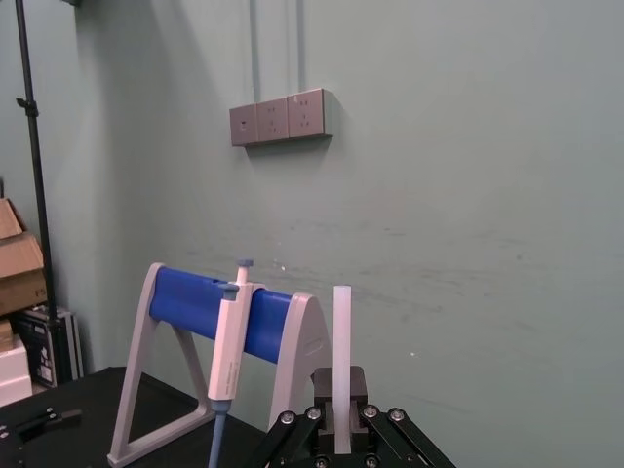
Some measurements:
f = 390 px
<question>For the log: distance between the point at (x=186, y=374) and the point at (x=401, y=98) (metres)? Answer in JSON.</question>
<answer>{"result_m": 0.984}</answer>
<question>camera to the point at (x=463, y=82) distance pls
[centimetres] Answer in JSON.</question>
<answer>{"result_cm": 62.6}</answer>
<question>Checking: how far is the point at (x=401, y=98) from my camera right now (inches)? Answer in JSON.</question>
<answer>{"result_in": 27.1}</answer>
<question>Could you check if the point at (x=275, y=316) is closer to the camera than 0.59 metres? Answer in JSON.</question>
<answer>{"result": true}</answer>
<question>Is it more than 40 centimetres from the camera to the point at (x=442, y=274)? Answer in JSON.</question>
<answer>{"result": true}</answer>
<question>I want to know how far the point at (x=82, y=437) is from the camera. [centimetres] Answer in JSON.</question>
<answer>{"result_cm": 58.6}</answer>
